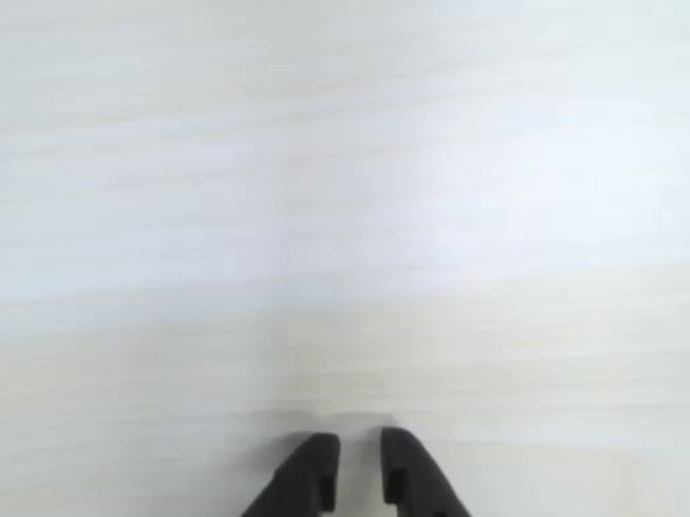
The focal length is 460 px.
**Question:** I'd like the distance from the camera to the spot at (178, 384).
**Answer:** Around 118 mm.

**Question:** Taking 210 mm as the threshold, is the spot at (499, 226) beyond it from the camera?
**Answer:** Nope.

**Question:** What's the camera's distance to the spot at (439, 175)?
**Answer:** Around 126 mm.

